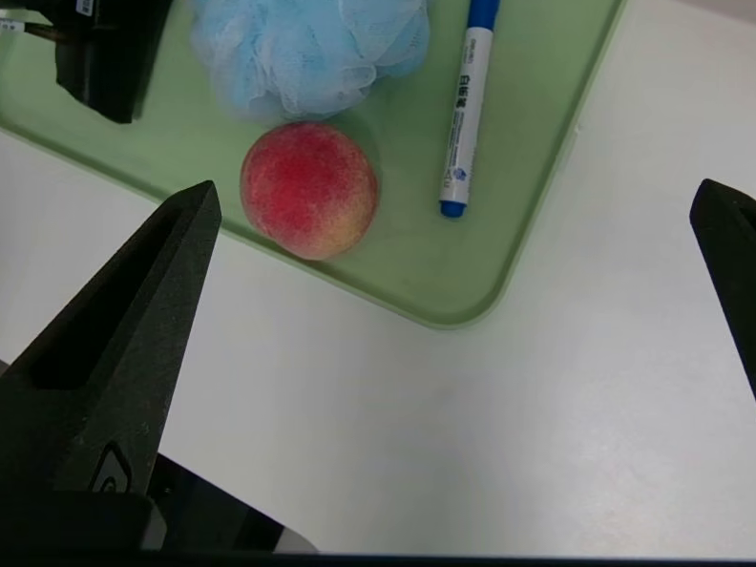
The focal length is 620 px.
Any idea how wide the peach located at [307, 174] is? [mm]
I'd say 73 millimetres.
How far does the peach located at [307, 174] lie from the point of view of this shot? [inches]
The depth is 12.1 inches.
